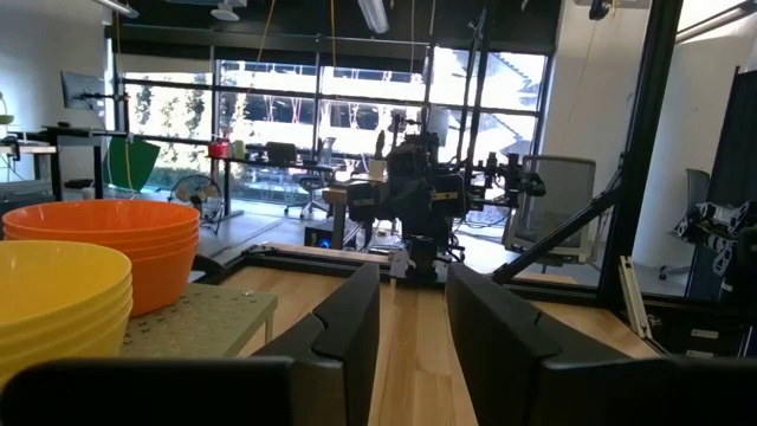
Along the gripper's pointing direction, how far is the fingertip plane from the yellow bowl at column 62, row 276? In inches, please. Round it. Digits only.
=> 3
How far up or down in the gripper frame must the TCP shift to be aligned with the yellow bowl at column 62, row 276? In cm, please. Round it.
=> down: 4
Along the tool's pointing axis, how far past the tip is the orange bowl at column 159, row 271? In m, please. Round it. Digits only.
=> 0.13
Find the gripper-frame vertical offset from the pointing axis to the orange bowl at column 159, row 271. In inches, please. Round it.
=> down: 3
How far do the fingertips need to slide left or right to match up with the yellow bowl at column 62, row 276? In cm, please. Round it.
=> left: 18
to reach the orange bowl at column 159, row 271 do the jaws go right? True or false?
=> false
